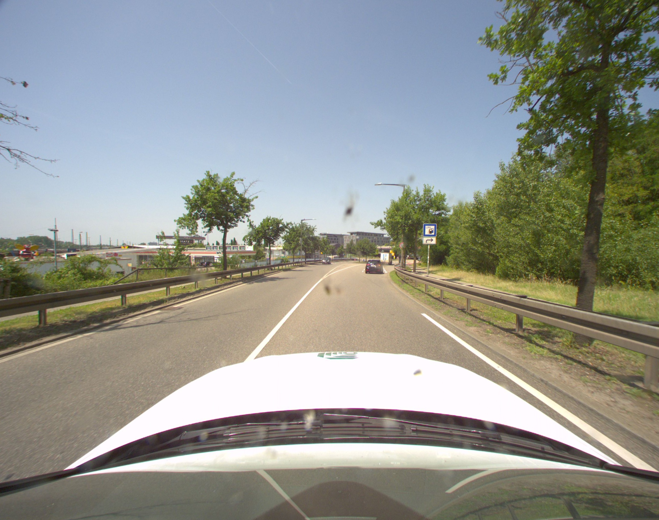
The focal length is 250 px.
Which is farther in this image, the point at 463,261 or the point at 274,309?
the point at 463,261

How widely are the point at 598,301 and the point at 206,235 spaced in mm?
17665

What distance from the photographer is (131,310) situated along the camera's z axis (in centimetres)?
673

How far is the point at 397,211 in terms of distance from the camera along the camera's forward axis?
15.7 m

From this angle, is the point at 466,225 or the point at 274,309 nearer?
the point at 274,309

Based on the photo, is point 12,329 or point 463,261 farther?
point 463,261

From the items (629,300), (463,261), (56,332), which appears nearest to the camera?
(56,332)

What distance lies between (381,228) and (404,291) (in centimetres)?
1860

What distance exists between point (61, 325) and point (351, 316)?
628 centimetres

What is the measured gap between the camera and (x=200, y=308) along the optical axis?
25.6 feet

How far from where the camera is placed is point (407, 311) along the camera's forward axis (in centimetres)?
718

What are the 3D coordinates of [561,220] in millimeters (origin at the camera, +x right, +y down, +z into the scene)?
(10124, -1687, 10988)

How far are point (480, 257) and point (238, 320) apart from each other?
18451 millimetres

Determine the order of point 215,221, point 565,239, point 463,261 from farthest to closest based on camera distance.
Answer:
point 463,261, point 215,221, point 565,239

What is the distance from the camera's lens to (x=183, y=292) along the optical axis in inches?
395

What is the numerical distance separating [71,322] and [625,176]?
3556 cm

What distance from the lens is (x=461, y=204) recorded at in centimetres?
2564

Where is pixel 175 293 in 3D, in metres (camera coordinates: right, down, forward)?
(-6.02, 1.33, 9.34)

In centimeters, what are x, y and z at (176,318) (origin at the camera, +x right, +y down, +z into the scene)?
(-409, 154, 641)

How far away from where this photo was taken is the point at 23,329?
4.88 metres

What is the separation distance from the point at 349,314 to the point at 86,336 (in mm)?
5640

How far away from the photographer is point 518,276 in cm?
1245

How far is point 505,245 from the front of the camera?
13781mm
